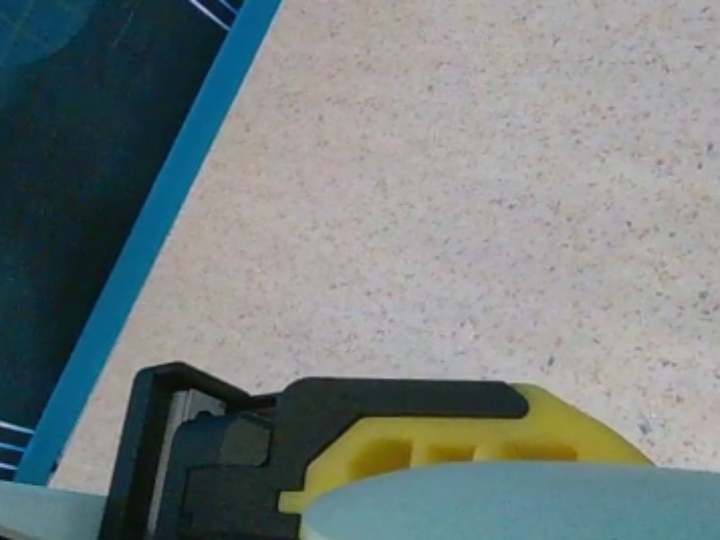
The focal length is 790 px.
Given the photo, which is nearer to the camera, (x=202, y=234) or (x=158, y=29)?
(x=202, y=234)

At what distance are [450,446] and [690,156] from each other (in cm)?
36.3

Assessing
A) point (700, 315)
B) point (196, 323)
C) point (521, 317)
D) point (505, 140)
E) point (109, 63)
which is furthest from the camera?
point (109, 63)

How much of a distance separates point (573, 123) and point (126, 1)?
438mm

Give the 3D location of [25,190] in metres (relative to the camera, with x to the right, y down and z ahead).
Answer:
(-0.289, -0.068, 0.686)

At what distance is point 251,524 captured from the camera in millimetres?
116

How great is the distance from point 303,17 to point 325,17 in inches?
1.20

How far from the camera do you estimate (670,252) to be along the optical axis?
0.41 metres

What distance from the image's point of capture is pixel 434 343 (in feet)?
1.58

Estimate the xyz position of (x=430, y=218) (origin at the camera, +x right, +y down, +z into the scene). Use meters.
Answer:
(0.047, -0.033, 0.522)

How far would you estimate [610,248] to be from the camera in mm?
433

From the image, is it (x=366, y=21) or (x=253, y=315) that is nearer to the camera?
(x=253, y=315)

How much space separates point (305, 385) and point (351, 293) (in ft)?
1.36

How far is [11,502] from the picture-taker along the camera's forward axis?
0.12m

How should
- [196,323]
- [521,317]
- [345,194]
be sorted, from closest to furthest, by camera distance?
[521,317] → [345,194] → [196,323]

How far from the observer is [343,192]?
0.58 meters

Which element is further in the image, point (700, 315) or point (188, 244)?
point (188, 244)

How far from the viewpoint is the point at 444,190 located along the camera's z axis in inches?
20.61

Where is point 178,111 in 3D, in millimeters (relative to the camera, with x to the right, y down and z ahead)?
(-175, -152, 772)

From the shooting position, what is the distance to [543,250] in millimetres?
458

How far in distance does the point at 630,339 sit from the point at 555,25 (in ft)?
0.74

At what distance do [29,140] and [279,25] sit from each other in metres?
0.24

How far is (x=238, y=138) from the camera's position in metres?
0.69
